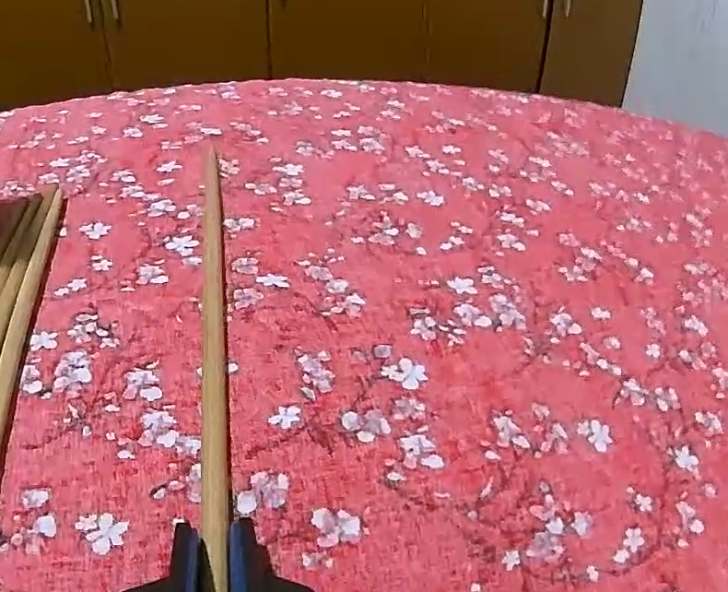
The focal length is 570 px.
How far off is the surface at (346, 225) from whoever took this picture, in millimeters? 229 mm
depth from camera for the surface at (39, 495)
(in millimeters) 120 mm
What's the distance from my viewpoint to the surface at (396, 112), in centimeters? 33.4 cm
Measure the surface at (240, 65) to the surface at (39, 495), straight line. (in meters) 1.351 m
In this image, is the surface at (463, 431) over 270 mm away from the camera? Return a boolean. False
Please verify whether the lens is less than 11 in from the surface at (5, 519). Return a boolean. True
